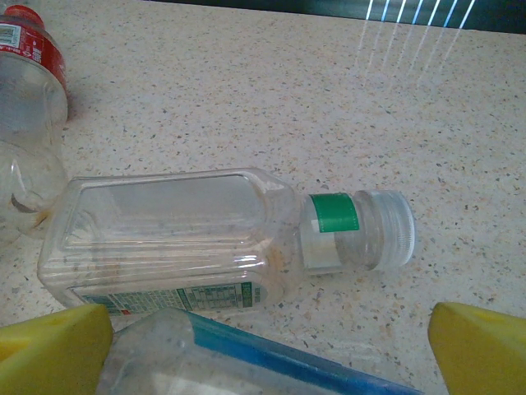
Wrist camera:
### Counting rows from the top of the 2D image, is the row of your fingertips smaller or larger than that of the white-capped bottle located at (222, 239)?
larger

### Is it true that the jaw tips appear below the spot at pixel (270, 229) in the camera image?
yes

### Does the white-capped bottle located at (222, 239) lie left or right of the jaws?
left

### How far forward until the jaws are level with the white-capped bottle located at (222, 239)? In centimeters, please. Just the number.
4.8

